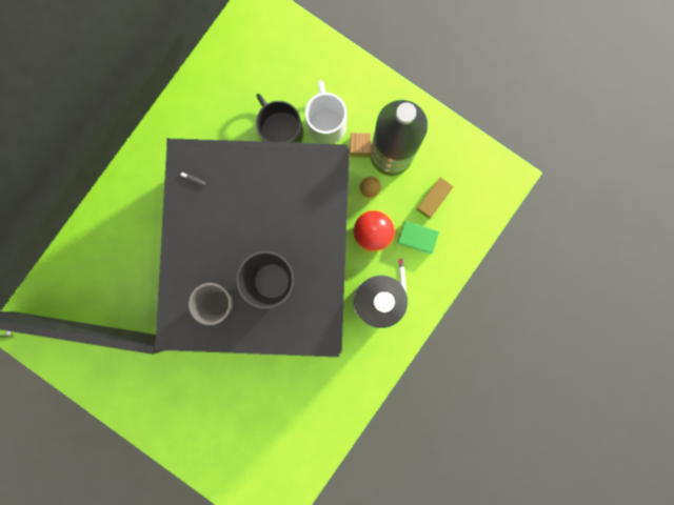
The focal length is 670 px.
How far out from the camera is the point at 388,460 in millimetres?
2011

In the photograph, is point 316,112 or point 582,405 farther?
point 582,405

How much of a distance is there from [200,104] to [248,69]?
120 mm

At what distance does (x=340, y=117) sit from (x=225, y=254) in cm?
40.6

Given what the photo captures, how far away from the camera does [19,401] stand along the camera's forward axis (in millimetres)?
2030

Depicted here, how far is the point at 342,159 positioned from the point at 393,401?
107.7 centimetres

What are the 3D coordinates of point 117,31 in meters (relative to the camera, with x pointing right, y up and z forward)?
(-0.415, 0.419, 1.270)

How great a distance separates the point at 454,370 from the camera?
202.7 centimetres

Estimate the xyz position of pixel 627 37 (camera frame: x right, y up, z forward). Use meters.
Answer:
(0.903, 0.670, 2.093)

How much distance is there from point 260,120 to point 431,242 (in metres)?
0.412

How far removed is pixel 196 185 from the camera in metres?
1.145

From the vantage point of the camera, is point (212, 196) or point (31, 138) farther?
point (31, 138)

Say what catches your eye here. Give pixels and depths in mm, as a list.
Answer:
- mug [278, 121]: 1362 mm
- block [435, 198]: 1324 mm
- ball [370, 186]: 1313 mm

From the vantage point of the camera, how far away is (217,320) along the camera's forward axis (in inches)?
41.87

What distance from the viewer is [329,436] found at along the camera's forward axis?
132.3 cm

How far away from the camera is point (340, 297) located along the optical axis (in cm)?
113.1

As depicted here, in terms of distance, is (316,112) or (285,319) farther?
(316,112)

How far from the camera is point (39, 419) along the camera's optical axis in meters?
2.026
